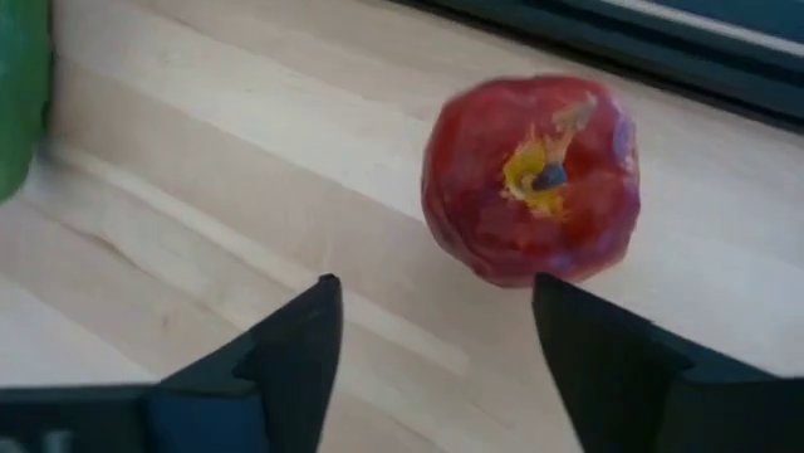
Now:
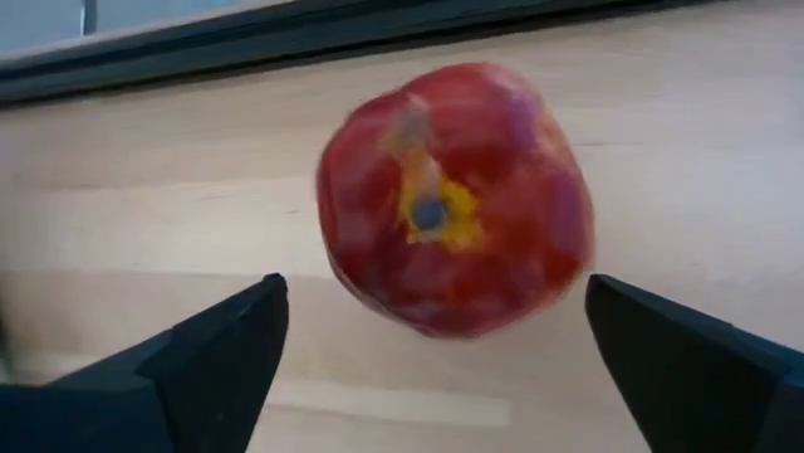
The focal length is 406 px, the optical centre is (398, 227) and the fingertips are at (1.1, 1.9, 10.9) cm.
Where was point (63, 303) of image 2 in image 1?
[118, 116]
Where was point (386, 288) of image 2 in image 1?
[470, 220]
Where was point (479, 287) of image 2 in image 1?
[545, 248]
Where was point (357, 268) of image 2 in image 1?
[453, 200]
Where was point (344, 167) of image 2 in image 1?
[480, 120]
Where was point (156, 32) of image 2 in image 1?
out of view
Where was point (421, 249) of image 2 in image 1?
[507, 203]
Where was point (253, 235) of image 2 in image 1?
[323, 137]
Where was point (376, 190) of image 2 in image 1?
[496, 146]
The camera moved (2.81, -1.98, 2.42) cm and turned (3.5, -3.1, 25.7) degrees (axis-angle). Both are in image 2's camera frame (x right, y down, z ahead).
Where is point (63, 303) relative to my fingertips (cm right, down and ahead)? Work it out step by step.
Match in image 1: (118, 116)
Lens distortion: small
Corrected for the turn = (118, 116) rotated by (-3.5, 3.1, -25.7) degrees = (136, 266)
Parallax in x = 136 - 63 = 73 px
Pixels from centre = 136 - 398 = -262 px
Depth = (focal length * move right - pixels from centre * move ahead) / parallax = (406 * 2.81 - (-262) * 2.42) / 73 = (1140.86 - (-634.04)) / 73 = 1774.9 / 73 = 24.3 cm
Right of the camera ~ -20.4 cm
Down from the camera ~ 4.6 cm
Offset = (right, down, depth) - fingertips = (-20.4, 4.6, 24.3) - (1.1, 1.9, 10.9) = (-21.5, 2.7, 13.4) cm
Between the fingers? no
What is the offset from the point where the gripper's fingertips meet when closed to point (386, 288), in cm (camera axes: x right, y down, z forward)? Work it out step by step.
Match in image 1: (470, 220)
Lens distortion: small
Corrected for the turn = (470, 220) rotated by (-3.5, 3.1, -25.7) degrees = (487, 208)
Parallax in x = 487 - 386 = 101 px
Pixels from centre = 487 - 398 = 89 px
Depth = (focal length * move right - pixels from centre * move ahead) / parallax = (406 * 2.81 - 89 * 2.42) / 101 = (1140.86 - 215.38) / 101 = 925.48 / 101 = 9.2 cm
Right of the camera = (x - centre x) * depth / focal length = (386 - 398) * 9.2 / 406 = -0.3 cm
Down from the camera = (y - centre y) * depth / focal length = (288 - 227) * 9.2 / 406 = 1.4 cm
Offset = (right, down, depth) - fingertips = (-0.3, 1.4, 9.2) - (1.1, 1.9, 10.9) = (-1.4, -0.5, -1.7) cm
Between the fingers? maybe
